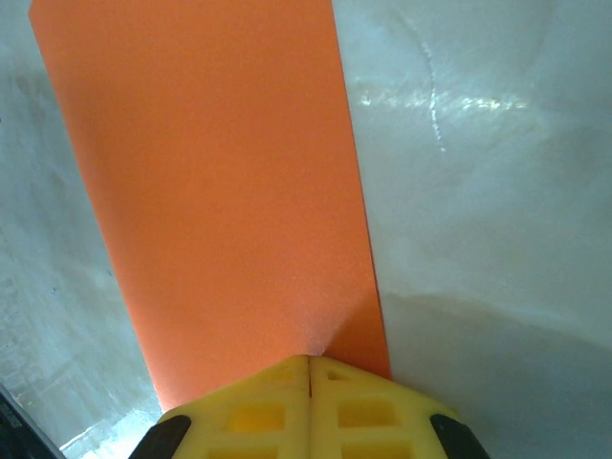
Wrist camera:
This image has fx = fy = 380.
Does the spot at pixel 275,99 sit beyond the 7.2in mark from the camera? Reply YES or NO. -> NO.
When you look at this picture and think about how far things are from the camera, which would you say is nearer, the spot at pixel 200,394 or the spot at pixel 380,268? Tell me briefly. -> Going with the spot at pixel 380,268.
Along the viewing direction, how far away is the spot at pixel 246,192? Answer in a sentence. -> The spot at pixel 246,192 sits about 3.5in away.
Compute the norm of the vector from the spot at pixel 275,99 to the spot at pixel 258,329. Tell me briefly. -> Close to 2.3in.
The spot at pixel 258,329 is how far from the camera? Answer in a sentence. -> The camera is 4.0in from the spot at pixel 258,329.
The spot at pixel 14,281 — depth? Answer in a sentence. -> It's about 9.0in away.
Give the depth of the spot at pixel 8,122 relative to the camera. Tell me briefly. -> Approximately 6.3in.
